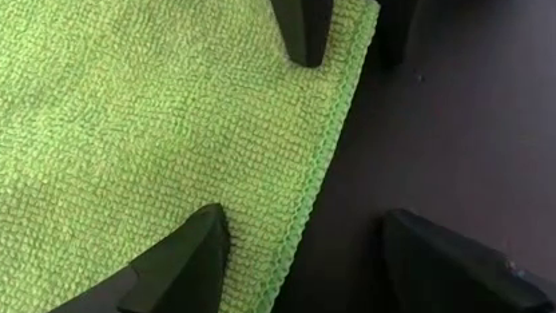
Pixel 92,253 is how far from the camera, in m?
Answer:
That's 0.111 m.
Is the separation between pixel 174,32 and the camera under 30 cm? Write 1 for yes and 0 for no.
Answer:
1
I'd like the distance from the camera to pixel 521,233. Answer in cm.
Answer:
The camera is 12.6 cm from pixel 521,233.
